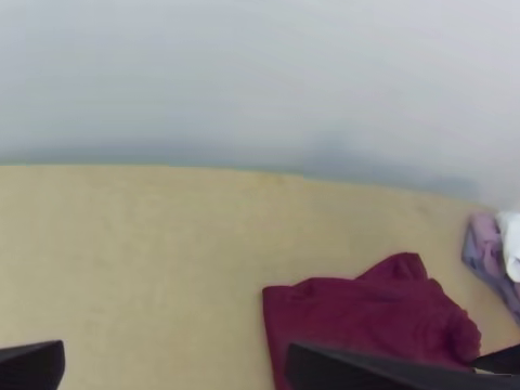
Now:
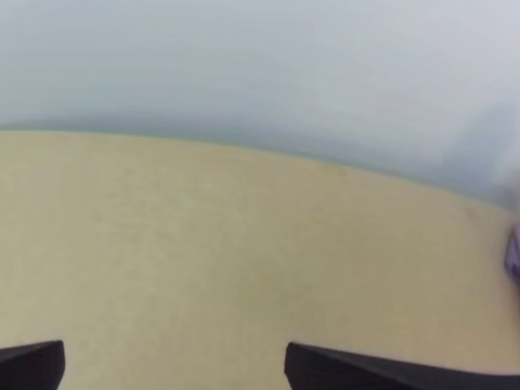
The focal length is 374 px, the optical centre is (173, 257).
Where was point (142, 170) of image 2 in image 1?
[80, 198]
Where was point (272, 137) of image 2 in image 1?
[208, 152]
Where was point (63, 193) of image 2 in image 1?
[7, 225]
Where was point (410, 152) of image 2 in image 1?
[353, 154]
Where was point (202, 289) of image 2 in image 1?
[137, 310]
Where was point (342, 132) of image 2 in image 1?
[280, 142]
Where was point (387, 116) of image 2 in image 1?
[324, 121]
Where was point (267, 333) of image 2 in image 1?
[202, 347]
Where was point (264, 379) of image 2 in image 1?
out of view
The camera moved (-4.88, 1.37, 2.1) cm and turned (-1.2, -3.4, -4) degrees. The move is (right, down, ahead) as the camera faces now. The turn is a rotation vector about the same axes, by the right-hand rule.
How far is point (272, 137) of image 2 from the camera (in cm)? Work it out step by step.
In image 1: (208, 152)
Lens distortion: too large to triangulate
Depth by eye ≈ 51.0 cm
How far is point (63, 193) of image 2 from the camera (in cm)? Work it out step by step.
In image 1: (7, 225)
Lens distortion: too large to triangulate
Depth by eye ≈ 42.6 cm
